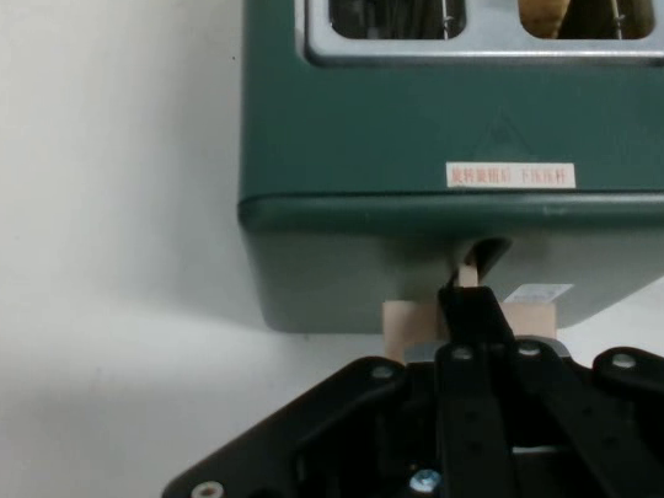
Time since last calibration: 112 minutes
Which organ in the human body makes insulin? The pancreas
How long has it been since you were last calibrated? It has been 112 minutes since my last calibration.
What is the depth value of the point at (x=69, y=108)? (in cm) 34.8 cm.
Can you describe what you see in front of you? I see a dark green toaster with two slots in a metal top, standing on a white surface. My black gripper reaches in from the bottom of the view to the pale lever on the toaster's side. A small white sticker with red Chinese characters is on the toaster's top.
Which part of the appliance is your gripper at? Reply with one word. Lever
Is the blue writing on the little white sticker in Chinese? It is in Chinese, but the writing is red rather than blue.
